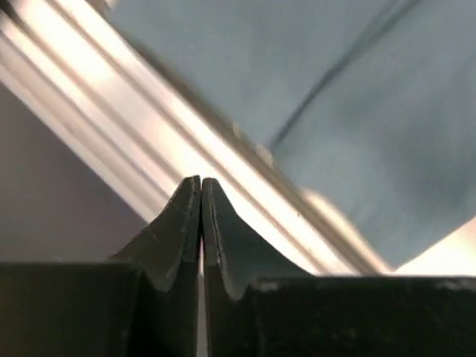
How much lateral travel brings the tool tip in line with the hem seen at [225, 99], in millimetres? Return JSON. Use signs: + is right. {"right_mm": 14}
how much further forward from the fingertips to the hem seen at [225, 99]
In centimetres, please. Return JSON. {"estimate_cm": 12.1}
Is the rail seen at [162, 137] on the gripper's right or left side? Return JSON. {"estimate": "left"}
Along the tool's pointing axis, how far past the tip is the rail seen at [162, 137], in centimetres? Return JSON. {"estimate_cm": 11.5}
